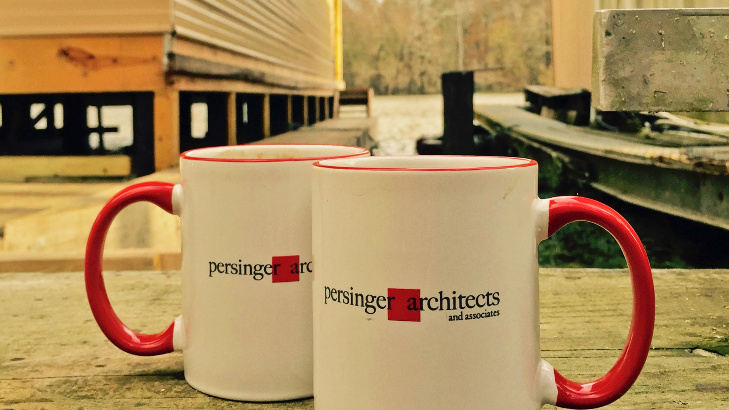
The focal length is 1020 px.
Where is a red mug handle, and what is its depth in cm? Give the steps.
Location: (641, 304)
Edges: (604, 205), (614, 399)
Size in pixels = √((614 - 604)² + (399 - 205)²) = 194 px
Physical size ≈ 7.1 cm
Depth = focal length · physical size / size in pixels = 1020 · 7.1 / 194 = 37.3 cm
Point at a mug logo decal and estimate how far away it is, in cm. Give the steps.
Location: (417, 303)
Edges: (324, 299), (500, 312)
Size in pixels = √((500 - 324)² + (312 - 299)²) = 176 px
Physical size ≈ 6.3 cm
Depth = focal length · physical size / size in pixels = 1020 · 6.3 / 176 = 36.5 cm
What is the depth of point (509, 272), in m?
0.370
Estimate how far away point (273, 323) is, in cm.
41.9
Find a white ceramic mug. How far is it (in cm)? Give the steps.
Location: (449, 287)
Edges: (315, 252), (650, 337)
Size in pixels = √((650 - 315)² + (337 - 252)²) = 346 px
Physical size ≈ 12.4 cm
Depth = focal length · physical size / size in pixels = 1020 · 12.4 / 346 = 36.6 cm
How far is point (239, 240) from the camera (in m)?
0.412
